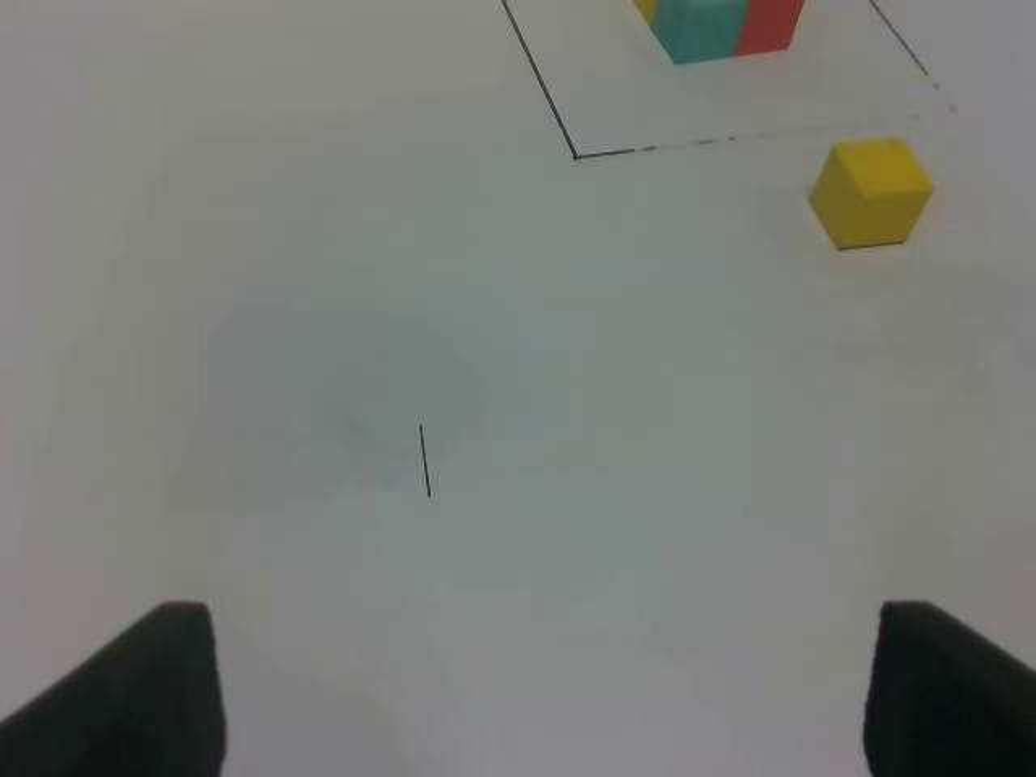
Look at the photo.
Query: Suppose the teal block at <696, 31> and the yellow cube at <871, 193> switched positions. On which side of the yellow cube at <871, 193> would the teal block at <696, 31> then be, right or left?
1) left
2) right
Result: 2)
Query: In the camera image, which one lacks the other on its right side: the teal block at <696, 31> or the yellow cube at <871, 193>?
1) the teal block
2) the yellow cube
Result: 2)
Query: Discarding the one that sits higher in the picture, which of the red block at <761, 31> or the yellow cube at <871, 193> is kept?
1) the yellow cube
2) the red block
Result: 1)
